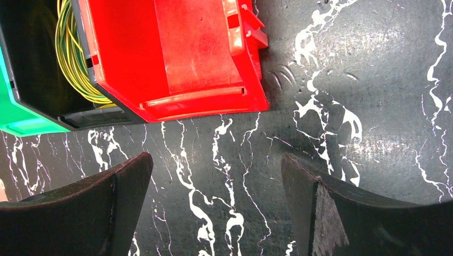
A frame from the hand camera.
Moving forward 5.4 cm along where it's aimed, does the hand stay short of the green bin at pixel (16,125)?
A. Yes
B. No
A. Yes
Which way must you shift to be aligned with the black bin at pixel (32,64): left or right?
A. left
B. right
A. left
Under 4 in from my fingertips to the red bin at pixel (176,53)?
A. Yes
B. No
B. No
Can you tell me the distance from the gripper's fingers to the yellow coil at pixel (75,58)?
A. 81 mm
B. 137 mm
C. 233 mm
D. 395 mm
C. 233 mm
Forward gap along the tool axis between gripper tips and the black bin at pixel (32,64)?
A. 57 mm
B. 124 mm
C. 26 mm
B. 124 mm
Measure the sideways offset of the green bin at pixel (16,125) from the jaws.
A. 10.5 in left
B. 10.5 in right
A. 10.5 in left
